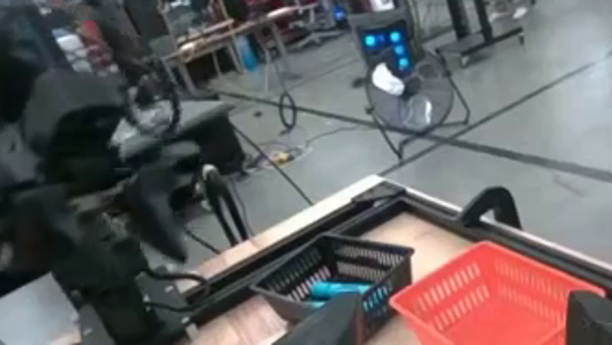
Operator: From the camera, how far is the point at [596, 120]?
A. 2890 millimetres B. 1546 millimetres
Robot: A.
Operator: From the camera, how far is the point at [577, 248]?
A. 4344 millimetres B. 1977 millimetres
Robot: B.
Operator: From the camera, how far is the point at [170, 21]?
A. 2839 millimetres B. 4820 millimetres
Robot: B.
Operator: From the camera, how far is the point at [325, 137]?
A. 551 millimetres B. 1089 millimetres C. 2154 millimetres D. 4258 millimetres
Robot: D.
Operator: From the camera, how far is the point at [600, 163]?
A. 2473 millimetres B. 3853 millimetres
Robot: A.
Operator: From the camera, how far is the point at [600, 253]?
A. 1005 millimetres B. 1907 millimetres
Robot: B.
